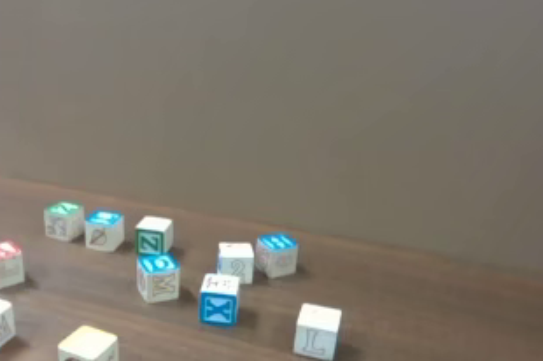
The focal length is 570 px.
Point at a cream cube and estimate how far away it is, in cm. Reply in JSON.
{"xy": [88, 347], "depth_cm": 37.7}
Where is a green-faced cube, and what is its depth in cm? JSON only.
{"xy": [63, 216], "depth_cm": 58.7}
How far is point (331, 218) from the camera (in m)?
0.63
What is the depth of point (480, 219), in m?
0.58
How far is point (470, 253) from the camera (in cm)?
59.5
